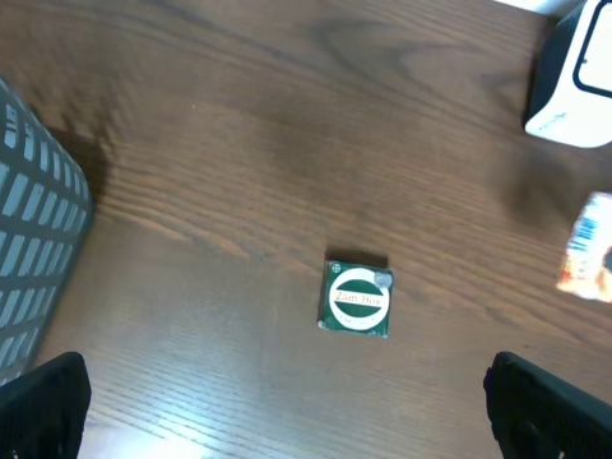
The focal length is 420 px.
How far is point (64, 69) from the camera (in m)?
0.43
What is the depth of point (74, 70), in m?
0.43
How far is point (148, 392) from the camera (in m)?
0.39
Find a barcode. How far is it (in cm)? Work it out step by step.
Position in the image: (588, 225)
Edges: (577, 250), (590, 218)
Apparent size = √((590 - 577)² + (250 - 218)²) = 35 px
Real size ≈ 2.4 cm
Distance = focal length · real size / apparent size = 420 · 2.4 / 35 = 28.8 cm
